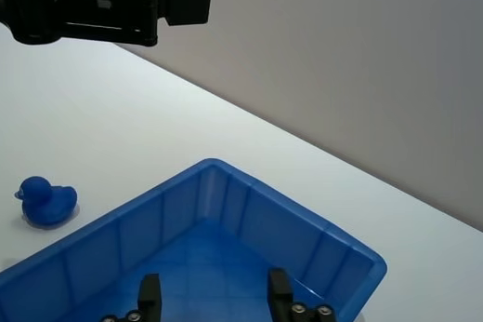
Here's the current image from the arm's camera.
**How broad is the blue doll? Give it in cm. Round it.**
6

